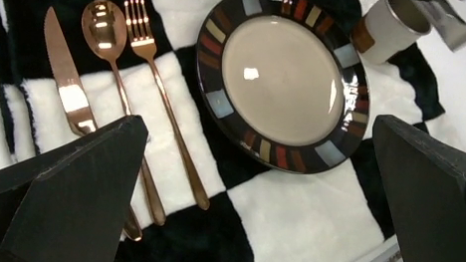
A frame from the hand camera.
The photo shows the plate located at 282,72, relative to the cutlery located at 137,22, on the right.
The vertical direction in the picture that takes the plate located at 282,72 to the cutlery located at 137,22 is up.
